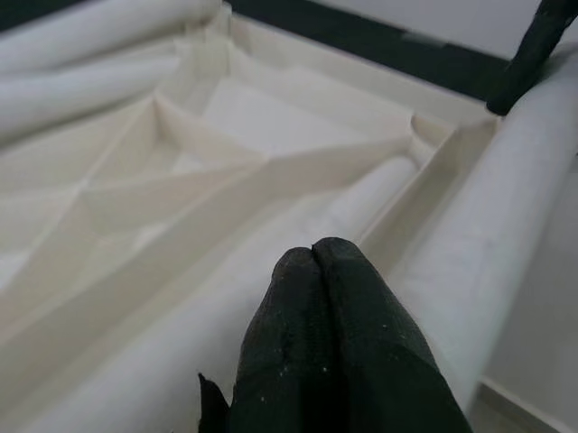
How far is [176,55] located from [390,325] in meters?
0.283

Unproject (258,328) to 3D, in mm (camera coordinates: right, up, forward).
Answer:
(-6, -20, 65)

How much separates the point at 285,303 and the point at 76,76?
233mm

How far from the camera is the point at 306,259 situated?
84 millimetres

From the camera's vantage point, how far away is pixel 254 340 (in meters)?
0.064

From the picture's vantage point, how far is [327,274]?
76 millimetres

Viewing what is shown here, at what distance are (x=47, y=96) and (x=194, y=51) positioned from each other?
0.122 m

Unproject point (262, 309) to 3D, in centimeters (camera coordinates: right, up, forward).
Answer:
(-0.6, -1.8, 7.1)

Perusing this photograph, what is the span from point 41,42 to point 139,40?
2.47 inches

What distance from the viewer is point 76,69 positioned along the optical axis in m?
0.233

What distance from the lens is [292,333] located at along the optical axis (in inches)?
2.42

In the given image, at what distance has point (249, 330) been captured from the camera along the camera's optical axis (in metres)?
0.070

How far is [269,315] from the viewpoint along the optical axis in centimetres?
6.6

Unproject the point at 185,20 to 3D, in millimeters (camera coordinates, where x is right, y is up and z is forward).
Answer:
(-85, 157, 294)

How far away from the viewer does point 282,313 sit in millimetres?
65

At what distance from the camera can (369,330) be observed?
0.060 metres
